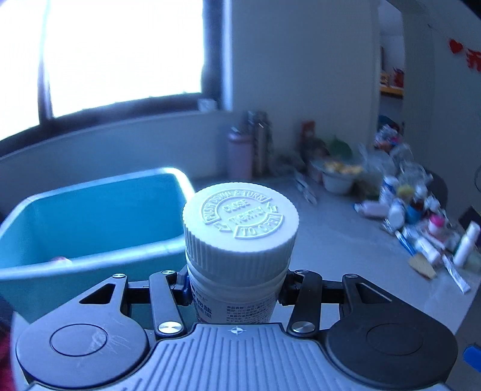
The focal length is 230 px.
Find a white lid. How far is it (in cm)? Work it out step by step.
Position in the image: (239, 228)
Opposite edges: (183, 221), (293, 245)
Size in pixels = √((293 − 183)² + (245 − 221)²) = 113 px
Actual size ≈ 4.2 cm
Depth = focal length × actual size ÷ size in pixels = 230 × 4.2 ÷ 113 = 8.5 cm
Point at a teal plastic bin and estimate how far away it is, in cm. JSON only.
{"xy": [122, 223], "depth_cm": 39.9}
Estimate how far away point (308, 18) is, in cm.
70.8
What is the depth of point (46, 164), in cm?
62.9
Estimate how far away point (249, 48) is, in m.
0.721
